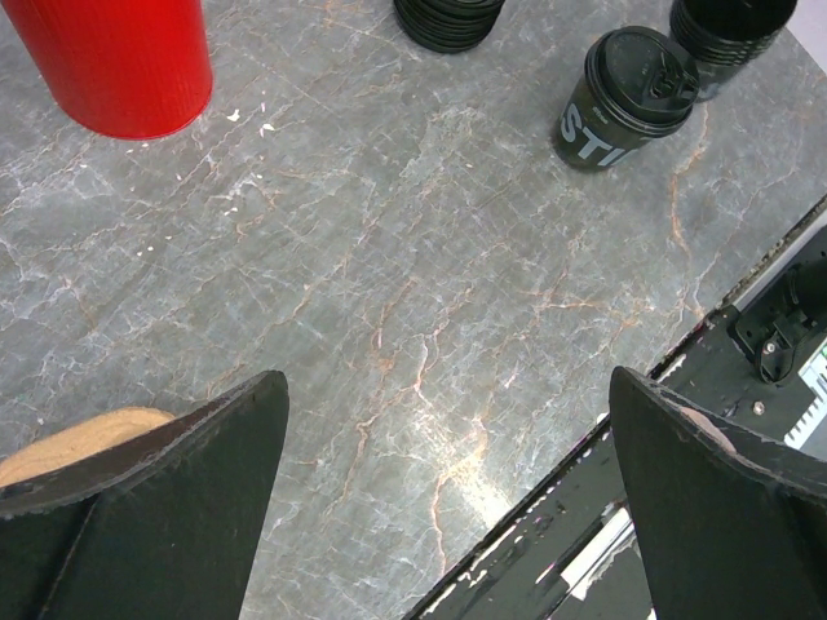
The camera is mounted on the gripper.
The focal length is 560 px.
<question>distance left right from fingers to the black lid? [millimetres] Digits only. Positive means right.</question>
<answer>+147</answer>
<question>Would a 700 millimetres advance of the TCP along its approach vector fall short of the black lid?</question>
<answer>No.</answer>
